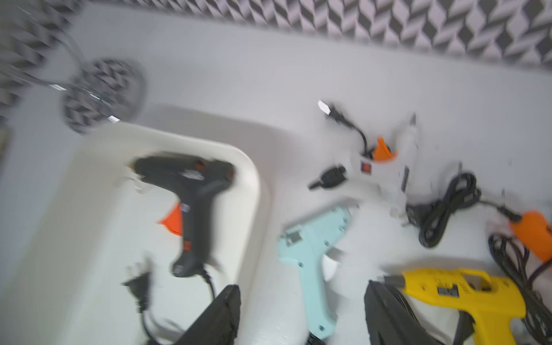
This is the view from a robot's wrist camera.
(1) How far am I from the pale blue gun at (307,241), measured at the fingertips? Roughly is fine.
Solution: 16 centimetres
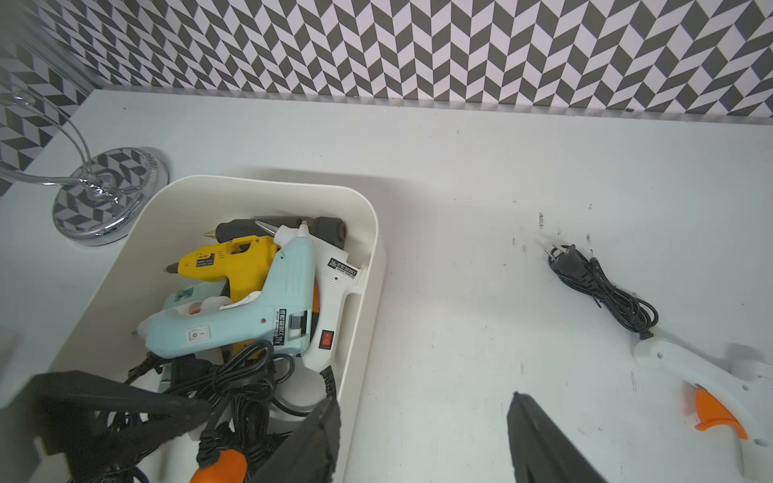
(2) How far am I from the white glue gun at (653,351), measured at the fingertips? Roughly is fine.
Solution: 28 centimetres
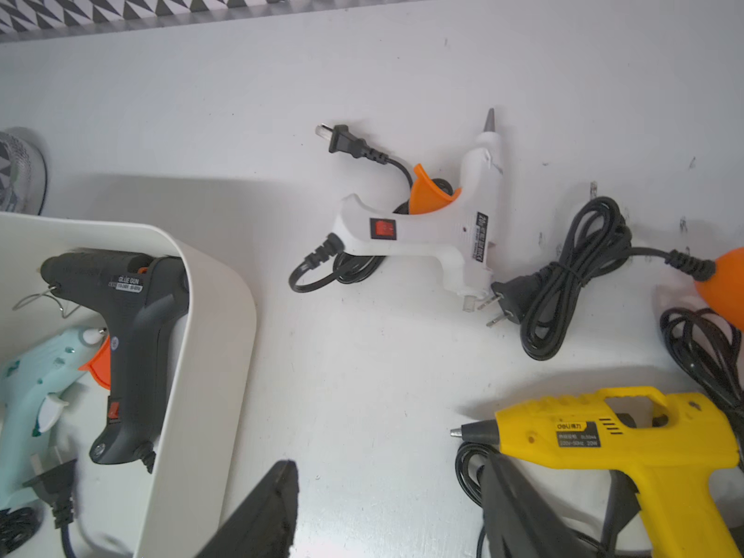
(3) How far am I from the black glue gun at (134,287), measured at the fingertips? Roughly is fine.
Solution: 22 centimetres
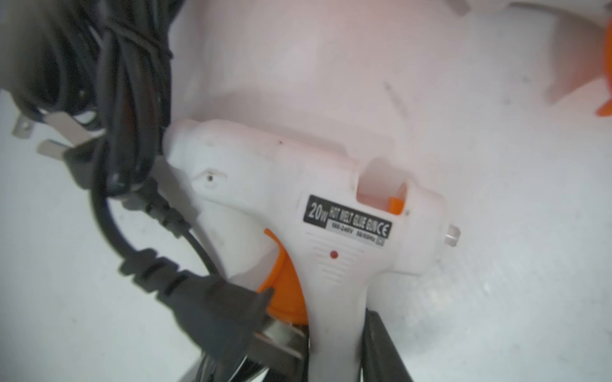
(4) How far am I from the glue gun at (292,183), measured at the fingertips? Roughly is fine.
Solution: 6 centimetres
